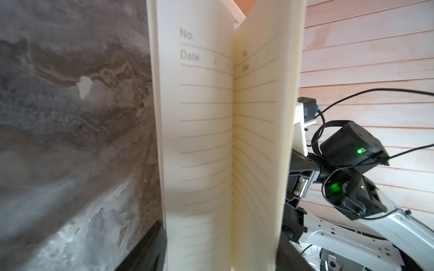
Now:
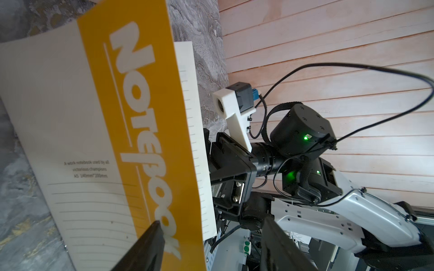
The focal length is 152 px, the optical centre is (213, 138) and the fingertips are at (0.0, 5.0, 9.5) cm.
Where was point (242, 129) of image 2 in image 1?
[302, 136]
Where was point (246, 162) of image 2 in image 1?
[309, 162]
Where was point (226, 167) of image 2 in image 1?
[295, 163]
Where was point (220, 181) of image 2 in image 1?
[289, 174]
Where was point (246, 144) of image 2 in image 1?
[303, 149]
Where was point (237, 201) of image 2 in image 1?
[298, 195]
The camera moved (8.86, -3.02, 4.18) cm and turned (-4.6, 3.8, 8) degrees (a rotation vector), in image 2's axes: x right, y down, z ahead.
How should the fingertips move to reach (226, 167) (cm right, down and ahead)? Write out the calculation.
Match in image 1: (295, 163)
Lens distortion: small
Corrected for the turn = (295, 163) rotated by (4.6, -3.8, -8) degrees = (284, 140)
Parallax in x = 284 - 226 = 58 px
Pixels from centre = 284 - 213 = 71 px
Depth = (focal length * move right - pixels from centre * move ahead) / parallax = (152 * 8.86 - 71 * 4.18) / 58 = (1346.72 - 296.78) / 58 = 1049.94 / 58 = 18.1 cm
Right of the camera ≈ 1.5 cm
Down from the camera ≈ 3.3 cm
From the fingertips = (right, down, depth) - fingertips = (1.5, 3.3, 18.1) - (0.0, 5.0, 9.5) = (1.5, -1.7, 8.6) cm
Is that point where the fingertips would close? no
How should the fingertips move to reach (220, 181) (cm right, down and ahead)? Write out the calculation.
Match in image 1: (289, 174)
Lens distortion: small
Corrected for the turn = (289, 174) rotated by (4.6, -3.8, -8) degrees = (279, 151)
Parallax in x = 279 - 220 = 59 px
Pixels from centre = 279 - 213 = 66 px
Depth = (focal length * move right - pixels from centre * move ahead) / parallax = (152 * 8.86 - 66 * 4.18) / 59 = (1346.72 - 275.88) / 59 = 1070.84 / 59 = 18.1 cm
Right of the camera ≈ 0.8 cm
Down from the camera ≈ 4.8 cm
From the fingertips = (right, down, depth) - fingertips = (0.8, 4.8, 18.1) - (0.0, 5.0, 9.5) = (0.8, -0.2, 8.6) cm
Is that point where the fingertips would close? no
